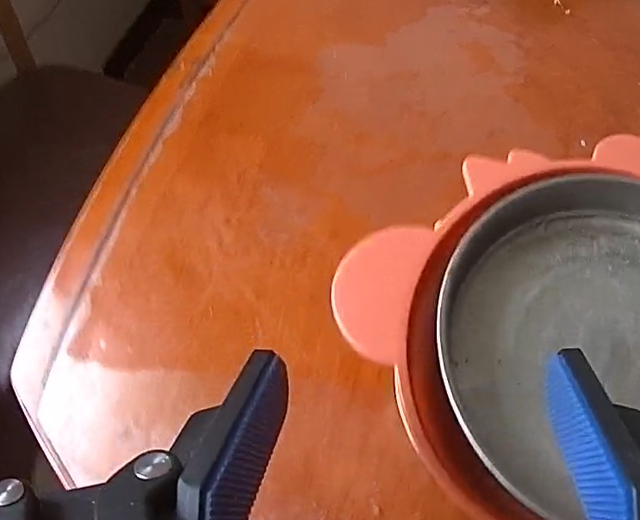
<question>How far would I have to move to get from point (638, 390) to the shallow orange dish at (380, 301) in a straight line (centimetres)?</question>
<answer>9.0 centimeters</answer>
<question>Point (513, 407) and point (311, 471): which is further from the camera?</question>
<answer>Point (311, 471)</answer>
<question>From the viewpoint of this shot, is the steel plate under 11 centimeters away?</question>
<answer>No</answer>
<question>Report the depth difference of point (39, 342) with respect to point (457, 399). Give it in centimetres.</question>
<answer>5.6 centimeters</answer>
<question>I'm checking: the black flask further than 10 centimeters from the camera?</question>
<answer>Not in this picture</answer>
